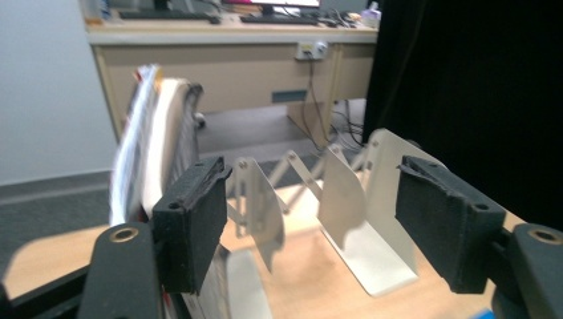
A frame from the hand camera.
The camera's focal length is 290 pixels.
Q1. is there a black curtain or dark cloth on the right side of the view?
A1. yes, there is

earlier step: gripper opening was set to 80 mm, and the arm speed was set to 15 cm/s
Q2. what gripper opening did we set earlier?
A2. the gripper opening was set to 80 mm.

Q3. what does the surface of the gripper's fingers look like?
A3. they're plain matte black with a round brass-coloured fastener near the base of each.

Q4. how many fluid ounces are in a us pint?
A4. there are 16 us fluid ounces in a us pint.

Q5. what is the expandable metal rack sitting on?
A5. a light wooden surface

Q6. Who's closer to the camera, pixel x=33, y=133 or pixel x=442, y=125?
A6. pixel x=33, y=133

